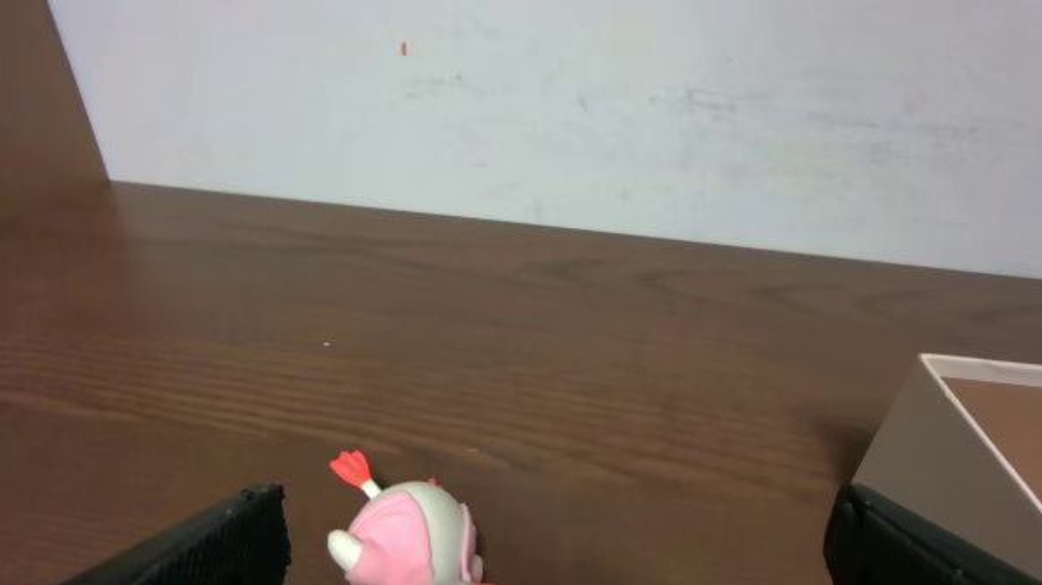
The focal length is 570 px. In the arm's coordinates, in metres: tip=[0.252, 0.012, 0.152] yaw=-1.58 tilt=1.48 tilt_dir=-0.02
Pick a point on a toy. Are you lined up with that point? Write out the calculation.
Toy: at (403, 551)
Where the gripper would land if it went straight down: below the image
Gap right in the image ≈ -0.047 m
Gap up in the image ≈ 0.076 m
Image right, in the arm's axes = (cos(yaw), sin(yaw)) = (cos(-1.58), sin(-1.58)) = (-0.009, -1.000)
Image up, in the arm's axes = (-sin(yaw), cos(yaw)) = (1.000, -0.009)
Move = gap right * image right + gap up * image up = -0.047 * (-0.009, -1.000) + 0.076 * (1.000, -0.009) = (0.076, 0.046) m
Target = tip + move = (0.252, 0.012) + (0.076, 0.046) = (0.328, 0.058) m
Distance to move = sqrt(0.076^2 + 0.046^2) = 0.089 m
Lined up (within 0.02 m)? 0.089 >= 0.02, so no
